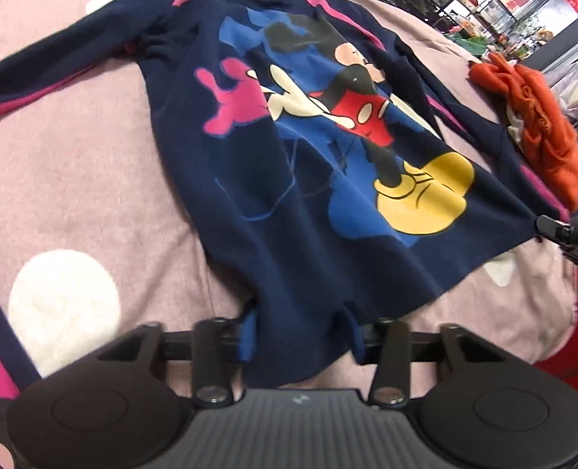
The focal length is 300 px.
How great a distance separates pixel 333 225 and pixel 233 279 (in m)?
0.07

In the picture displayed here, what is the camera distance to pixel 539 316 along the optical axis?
27.7 centimetres

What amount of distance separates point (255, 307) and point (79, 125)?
0.558 ft

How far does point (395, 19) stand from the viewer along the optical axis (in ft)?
1.40

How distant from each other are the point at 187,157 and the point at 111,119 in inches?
2.79

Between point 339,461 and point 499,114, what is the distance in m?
0.53

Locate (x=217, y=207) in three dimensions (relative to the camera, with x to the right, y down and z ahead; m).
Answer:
(-0.039, -0.015, 0.160)

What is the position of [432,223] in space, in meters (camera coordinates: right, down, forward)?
(0.115, -0.009, 0.222)

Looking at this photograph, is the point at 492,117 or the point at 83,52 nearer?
the point at 83,52

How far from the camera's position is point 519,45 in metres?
2.29

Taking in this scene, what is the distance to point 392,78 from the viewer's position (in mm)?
325

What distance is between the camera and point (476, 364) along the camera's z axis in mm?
62

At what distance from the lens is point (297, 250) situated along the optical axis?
0.16 metres

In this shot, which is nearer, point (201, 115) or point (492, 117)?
point (201, 115)

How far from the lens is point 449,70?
0.40 meters

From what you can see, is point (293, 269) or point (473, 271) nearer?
point (293, 269)

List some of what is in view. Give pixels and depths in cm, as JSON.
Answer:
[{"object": "navy sweatshirt", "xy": [297, 185], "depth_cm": 18.2}, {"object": "pink blanket", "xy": [75, 169], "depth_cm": 14.9}]

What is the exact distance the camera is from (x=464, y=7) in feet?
8.38
